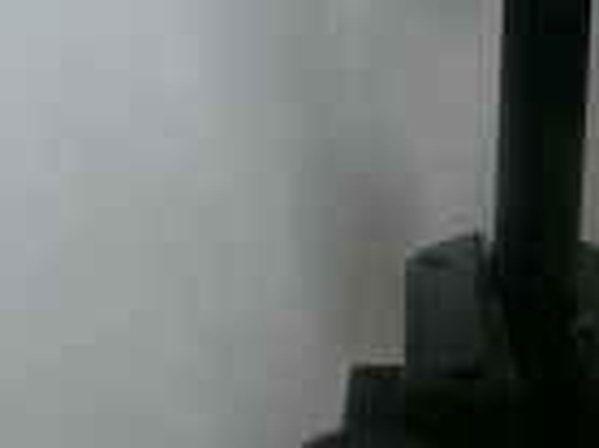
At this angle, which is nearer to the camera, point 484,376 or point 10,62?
point 484,376

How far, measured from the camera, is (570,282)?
8.8 centimetres

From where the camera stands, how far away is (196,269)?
20.6cm

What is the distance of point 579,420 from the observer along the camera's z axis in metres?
0.080

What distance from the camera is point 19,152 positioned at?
0.201m

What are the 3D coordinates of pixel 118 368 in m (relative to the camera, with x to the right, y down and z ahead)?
(-0.039, 0.032, 0.210)

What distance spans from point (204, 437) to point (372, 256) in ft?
0.184

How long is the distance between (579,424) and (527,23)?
0.036 metres

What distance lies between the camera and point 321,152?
20.2 cm

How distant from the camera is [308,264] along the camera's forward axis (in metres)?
0.206

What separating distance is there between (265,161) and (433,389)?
127mm

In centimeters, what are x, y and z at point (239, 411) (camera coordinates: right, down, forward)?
(-1.3, 4.2, 21.2)

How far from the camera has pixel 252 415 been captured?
0.212 m

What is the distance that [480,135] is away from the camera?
20.1cm

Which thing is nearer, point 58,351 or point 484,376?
point 484,376

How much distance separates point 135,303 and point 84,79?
0.048m

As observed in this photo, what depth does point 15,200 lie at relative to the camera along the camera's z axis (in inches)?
7.97

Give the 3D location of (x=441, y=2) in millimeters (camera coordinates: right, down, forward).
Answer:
(30, -46, 196)

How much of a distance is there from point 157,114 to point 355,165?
0.042 metres
